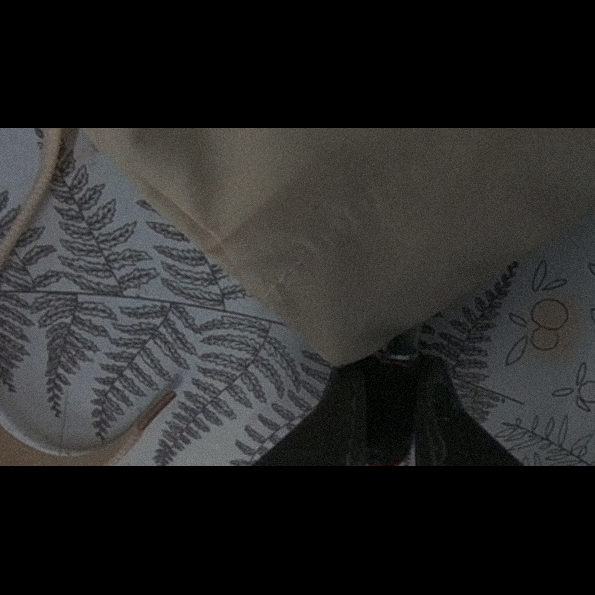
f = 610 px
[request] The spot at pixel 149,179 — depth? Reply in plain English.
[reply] In camera coordinates, the spot at pixel 149,179 has a depth of 122 mm.
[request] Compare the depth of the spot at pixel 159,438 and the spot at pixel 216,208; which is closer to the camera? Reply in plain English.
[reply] Of the spot at pixel 216,208 and the spot at pixel 159,438, the one nearer the lens is the spot at pixel 216,208.
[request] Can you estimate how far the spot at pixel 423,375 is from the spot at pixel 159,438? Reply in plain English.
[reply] The estimated distance from the spot at pixel 423,375 to the spot at pixel 159,438 is 78 mm.
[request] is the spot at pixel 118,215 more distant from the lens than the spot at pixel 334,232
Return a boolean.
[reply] true
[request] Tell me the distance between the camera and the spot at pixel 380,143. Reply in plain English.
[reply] The spot at pixel 380,143 sits 117 mm from the camera.
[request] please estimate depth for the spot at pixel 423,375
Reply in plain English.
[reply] The distance from the camera to the spot at pixel 423,375 is 127 mm.
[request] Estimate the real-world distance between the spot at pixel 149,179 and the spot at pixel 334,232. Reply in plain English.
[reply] The distance of the spot at pixel 149,179 from the spot at pixel 334,232 is about 36 mm.
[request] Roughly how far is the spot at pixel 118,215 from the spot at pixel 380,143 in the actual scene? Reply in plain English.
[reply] Straight-line distance, the spot at pixel 118,215 to the spot at pixel 380,143: 66 mm.
